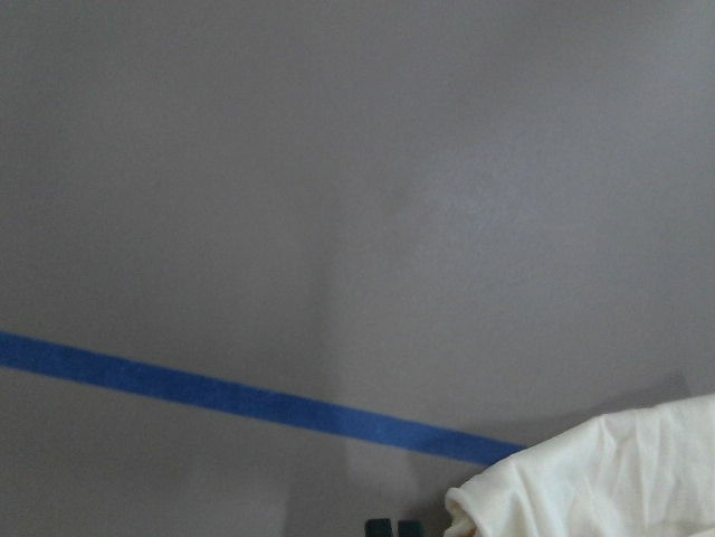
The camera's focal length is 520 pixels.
* **camera proximity the spot at pixel (694, 19) vs the spot at pixel (601, 449):** the spot at pixel (601, 449)
* **extra camera distance the spot at pixel (706, 478) compared to the spot at pixel (11, 302):** 44 mm
* **range to the spot at pixel (59, 433):** 159 mm
* **distance the spot at pixel (706, 478) to the spot at pixel (601, 449):** 52 mm
* **lens-to-spot at pixel (311, 519) distance:** 174 mm
* **d(the spot at pixel (11, 302), the spot at pixel (311, 519)):** 119 mm
* **depth to the spot at pixel (139, 451):** 164 mm
* **straight-line distance the spot at pixel (694, 19) to the spot at pixel (139, 451):** 352 mm
